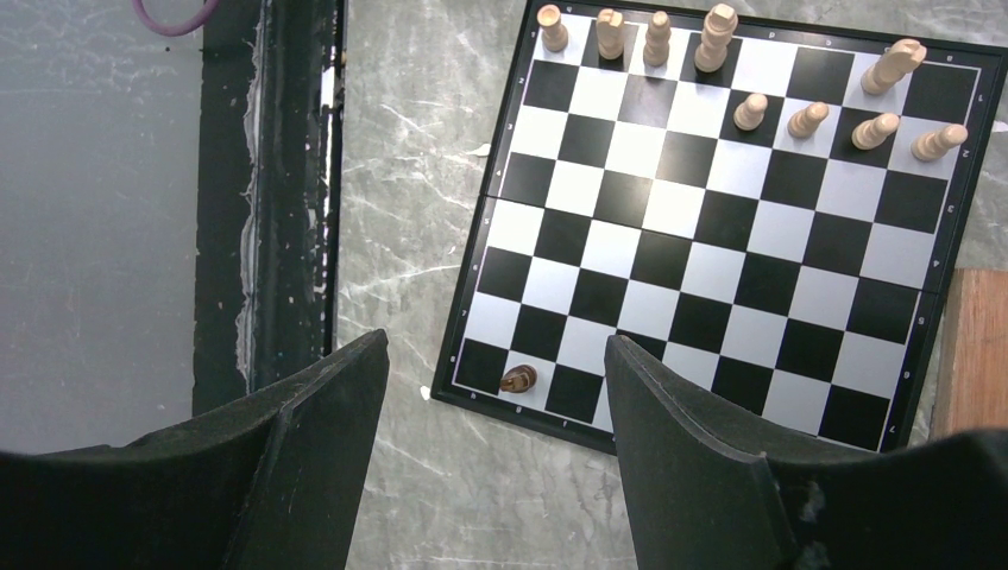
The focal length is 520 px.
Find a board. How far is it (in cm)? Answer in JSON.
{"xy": [713, 273], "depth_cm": 31.2}
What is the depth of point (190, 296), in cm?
41.0
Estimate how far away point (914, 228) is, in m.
0.290
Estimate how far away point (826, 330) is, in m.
0.298
